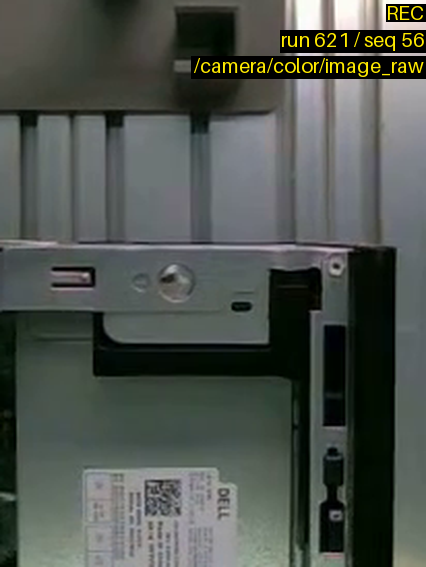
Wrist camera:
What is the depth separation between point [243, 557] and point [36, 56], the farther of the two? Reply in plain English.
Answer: Roughly 0.143 metres farther from the camera.
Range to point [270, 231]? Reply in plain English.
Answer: 0.381 metres from the camera.
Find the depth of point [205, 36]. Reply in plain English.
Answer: It's roughly 0.348 metres from the lens.
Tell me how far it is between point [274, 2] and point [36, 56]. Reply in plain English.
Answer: It comes to 0.112 metres.
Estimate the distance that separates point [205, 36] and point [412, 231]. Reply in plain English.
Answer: It comes to 0.131 metres.
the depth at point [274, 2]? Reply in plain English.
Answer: It's about 0.371 metres away.
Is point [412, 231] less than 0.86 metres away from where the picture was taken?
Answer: Yes.
